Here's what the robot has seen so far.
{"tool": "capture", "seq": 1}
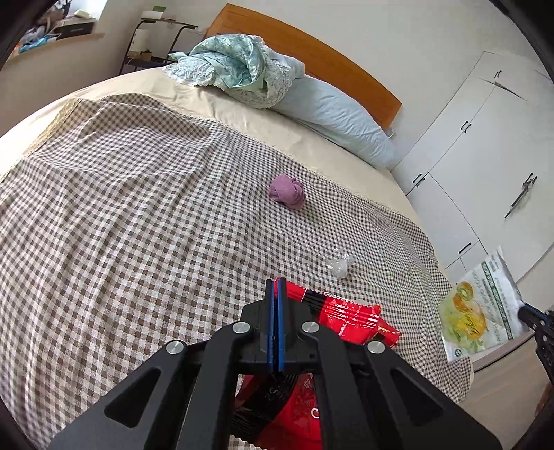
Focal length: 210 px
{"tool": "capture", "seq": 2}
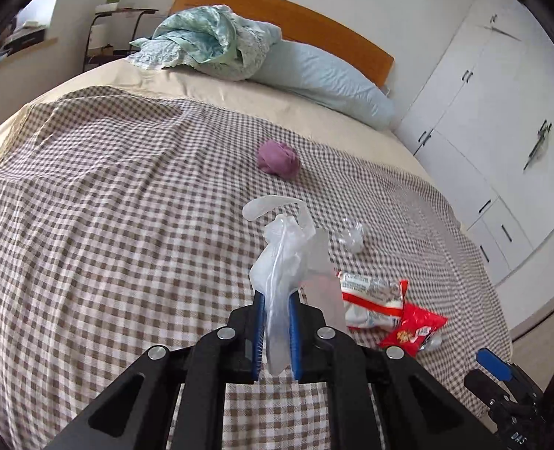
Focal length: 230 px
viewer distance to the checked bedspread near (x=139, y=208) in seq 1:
25.0 centimetres
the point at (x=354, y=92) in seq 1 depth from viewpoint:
138.6 centimetres
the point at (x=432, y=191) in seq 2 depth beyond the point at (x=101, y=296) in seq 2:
56.1 centimetres
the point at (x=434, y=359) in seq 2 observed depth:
25.2 centimetres
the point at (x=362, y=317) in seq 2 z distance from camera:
23.8 centimetres
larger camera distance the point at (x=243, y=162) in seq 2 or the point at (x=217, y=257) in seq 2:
the point at (x=243, y=162) in seq 2
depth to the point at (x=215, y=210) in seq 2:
26.6 centimetres
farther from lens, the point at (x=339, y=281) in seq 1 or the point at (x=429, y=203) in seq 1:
the point at (x=429, y=203) in seq 1
